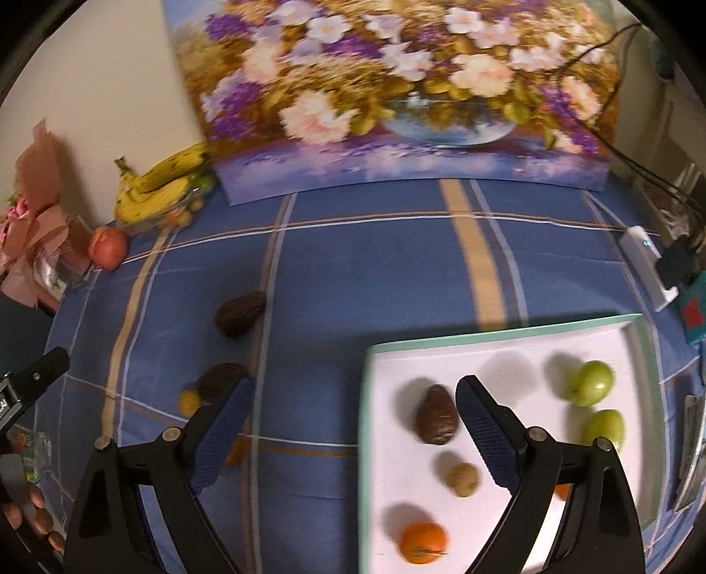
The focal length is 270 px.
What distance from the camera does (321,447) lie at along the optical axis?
0.191m

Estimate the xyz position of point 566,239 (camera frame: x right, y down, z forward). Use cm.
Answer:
(25.5, -7.6, 24.1)

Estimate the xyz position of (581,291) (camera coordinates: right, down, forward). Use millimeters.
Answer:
(241, -13, 207)

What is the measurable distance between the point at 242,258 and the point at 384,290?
16.9 cm

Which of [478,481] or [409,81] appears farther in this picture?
[409,81]

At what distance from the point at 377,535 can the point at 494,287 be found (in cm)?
23.3

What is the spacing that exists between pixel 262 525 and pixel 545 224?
0.427m

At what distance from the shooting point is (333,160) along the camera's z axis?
0.303m

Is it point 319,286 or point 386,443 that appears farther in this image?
point 319,286

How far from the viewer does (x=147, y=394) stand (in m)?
0.230

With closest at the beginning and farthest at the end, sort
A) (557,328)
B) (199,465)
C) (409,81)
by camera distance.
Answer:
1. (199,465)
2. (557,328)
3. (409,81)

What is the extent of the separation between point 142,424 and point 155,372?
0.216 feet

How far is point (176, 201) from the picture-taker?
31.4 cm

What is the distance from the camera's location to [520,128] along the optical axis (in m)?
0.237

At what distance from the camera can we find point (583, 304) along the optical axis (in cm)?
20.0

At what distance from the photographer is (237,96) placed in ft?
0.759

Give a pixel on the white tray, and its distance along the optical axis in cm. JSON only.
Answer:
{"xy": [486, 342], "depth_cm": 19.3}

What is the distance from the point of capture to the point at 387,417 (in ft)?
0.635
